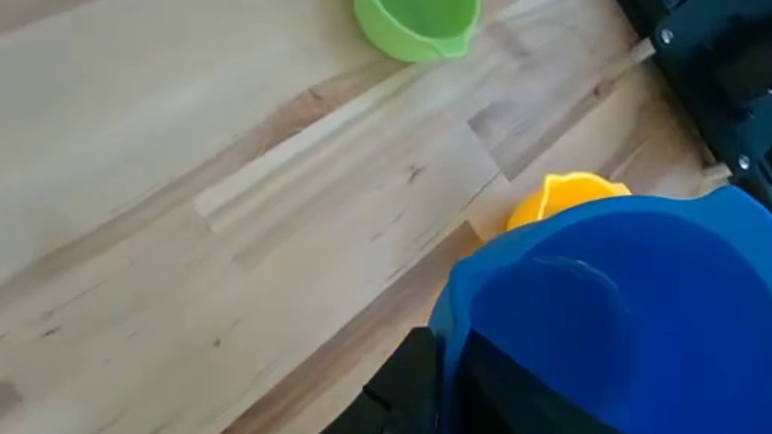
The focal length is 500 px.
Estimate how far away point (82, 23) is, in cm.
21.1
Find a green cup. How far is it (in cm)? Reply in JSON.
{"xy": [428, 34], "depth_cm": 25.8}
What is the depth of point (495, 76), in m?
0.302
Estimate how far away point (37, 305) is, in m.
0.189
